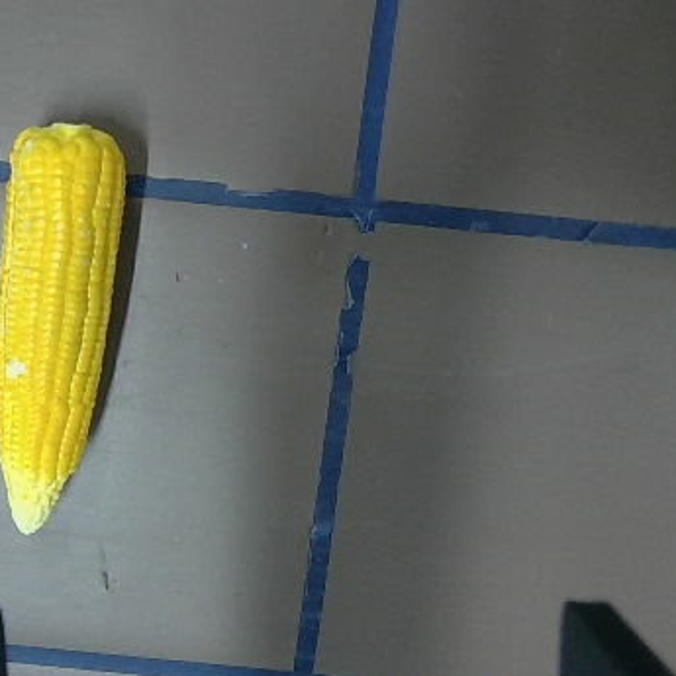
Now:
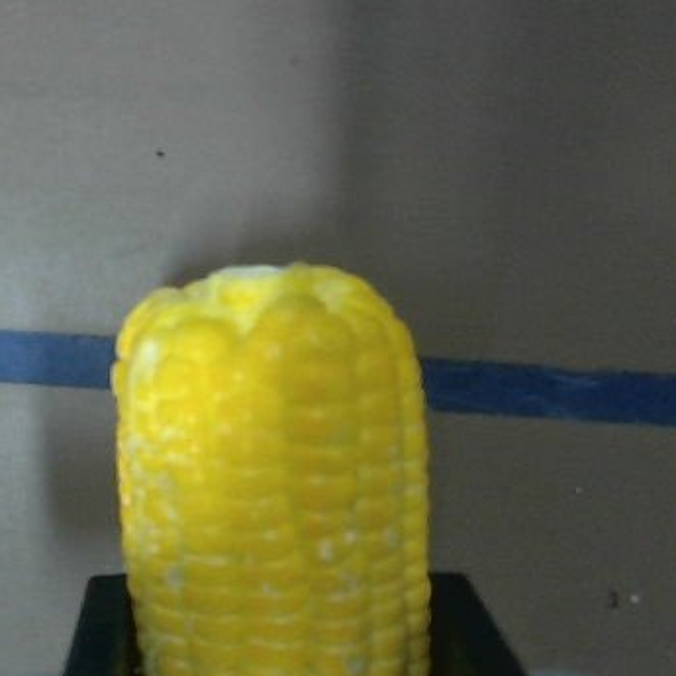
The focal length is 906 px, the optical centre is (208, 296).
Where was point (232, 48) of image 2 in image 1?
[15, 35]
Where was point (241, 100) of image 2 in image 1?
[19, 57]
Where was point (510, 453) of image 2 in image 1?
[134, 212]
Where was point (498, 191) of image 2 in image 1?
[126, 99]
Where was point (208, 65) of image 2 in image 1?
[5, 42]
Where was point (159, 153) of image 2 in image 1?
out of view
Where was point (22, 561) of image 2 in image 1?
out of view
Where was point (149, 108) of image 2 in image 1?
out of view
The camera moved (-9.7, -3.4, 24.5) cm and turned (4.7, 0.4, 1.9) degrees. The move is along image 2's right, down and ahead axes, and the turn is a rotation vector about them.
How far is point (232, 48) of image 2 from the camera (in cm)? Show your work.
Match in image 1: (15, 35)
Lens distortion: small
With the camera's turn undone = (15, 35) rotated by (-4.7, -0.4, -1.9) degrees = (5, 120)
Parallax in x = 5 - 232 = -227 px
Pixels from centre = 5 - 208 = -203 px
Depth = (focal length * move right - pixels from centre * move ahead) / parallax = (906 * (-9.7) - (-203) * 24.5) / (-227) = (-8788.2 - (-4973.5)) / (-227) = -3814.7 / (-227) = 16.8 cm
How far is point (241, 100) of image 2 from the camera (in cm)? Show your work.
Match in image 1: (19, 57)
Lens distortion: small
With the camera's turn undone = (19, 57) rotated by (-4.7, -0.4, -1.9) degrees = (9, 141)
Parallax in x = 9 - 241 = -232 px
Pixels from centre = 9 - 208 = -199 px
Depth = (focal length * move right - pixels from centre * move ahead) / parallax = (906 * (-9.7) - (-199) * 24.5) / (-232) = (-8788.2 - (-4875.5)) / (-232) = -3912.7 / (-232) = 16.9 cm
